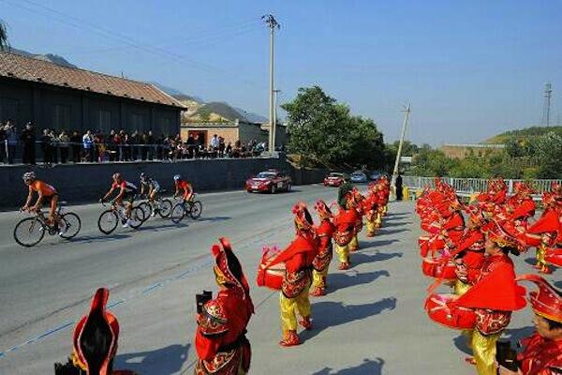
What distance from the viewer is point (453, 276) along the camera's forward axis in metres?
7.45

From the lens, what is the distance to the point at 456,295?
609 centimetres

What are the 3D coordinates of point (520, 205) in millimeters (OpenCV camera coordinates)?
(5911, 451, 13188)

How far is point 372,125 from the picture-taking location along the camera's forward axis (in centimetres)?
7800

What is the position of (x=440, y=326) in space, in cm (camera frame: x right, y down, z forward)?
(229, 199, 765)

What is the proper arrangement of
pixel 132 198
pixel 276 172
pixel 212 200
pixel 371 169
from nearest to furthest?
pixel 132 198 → pixel 212 200 → pixel 276 172 → pixel 371 169

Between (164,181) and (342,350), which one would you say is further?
(164,181)

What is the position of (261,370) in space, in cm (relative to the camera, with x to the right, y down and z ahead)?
(-22, 209, 609)

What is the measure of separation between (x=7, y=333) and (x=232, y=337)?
4621mm

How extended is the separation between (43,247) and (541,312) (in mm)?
12556

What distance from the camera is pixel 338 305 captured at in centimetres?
880

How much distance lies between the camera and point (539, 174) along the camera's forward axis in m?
32.9

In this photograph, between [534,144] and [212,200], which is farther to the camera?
[534,144]

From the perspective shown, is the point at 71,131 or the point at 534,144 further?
the point at 534,144

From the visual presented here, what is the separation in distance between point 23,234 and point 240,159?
87.8 ft

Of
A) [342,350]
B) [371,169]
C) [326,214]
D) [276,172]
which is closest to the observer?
[342,350]

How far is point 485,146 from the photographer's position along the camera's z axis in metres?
60.6

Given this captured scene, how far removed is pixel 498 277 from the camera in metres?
4.88

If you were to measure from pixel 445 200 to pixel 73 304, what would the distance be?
8.35 meters

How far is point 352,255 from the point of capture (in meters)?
13.2

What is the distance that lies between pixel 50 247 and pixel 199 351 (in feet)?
35.7

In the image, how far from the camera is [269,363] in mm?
6312

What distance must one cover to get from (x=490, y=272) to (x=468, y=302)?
0.41 metres
